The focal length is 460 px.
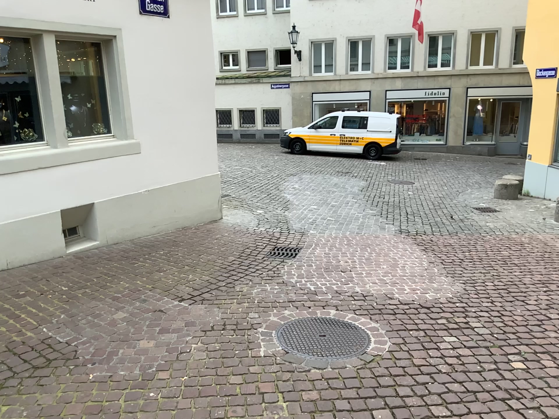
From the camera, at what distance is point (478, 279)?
4812mm

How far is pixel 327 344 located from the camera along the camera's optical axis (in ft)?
11.0

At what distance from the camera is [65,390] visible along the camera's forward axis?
2736 mm

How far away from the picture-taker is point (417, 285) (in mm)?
4621

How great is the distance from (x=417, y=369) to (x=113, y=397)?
1.89 m

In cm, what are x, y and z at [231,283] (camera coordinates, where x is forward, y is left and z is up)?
(459, 43, -73)

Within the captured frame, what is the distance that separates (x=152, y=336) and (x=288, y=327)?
1.03 meters

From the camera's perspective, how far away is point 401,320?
12.4 ft

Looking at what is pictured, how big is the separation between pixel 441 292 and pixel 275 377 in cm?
223

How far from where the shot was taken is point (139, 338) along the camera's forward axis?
3428 millimetres

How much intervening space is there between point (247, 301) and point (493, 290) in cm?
240

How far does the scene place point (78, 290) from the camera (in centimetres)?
436

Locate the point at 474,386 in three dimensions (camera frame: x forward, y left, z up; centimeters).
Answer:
(282, -121, -108)

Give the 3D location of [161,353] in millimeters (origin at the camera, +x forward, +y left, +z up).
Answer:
(3203, 781, -993)

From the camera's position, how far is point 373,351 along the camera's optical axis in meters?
3.26

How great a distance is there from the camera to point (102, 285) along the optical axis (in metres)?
4.48
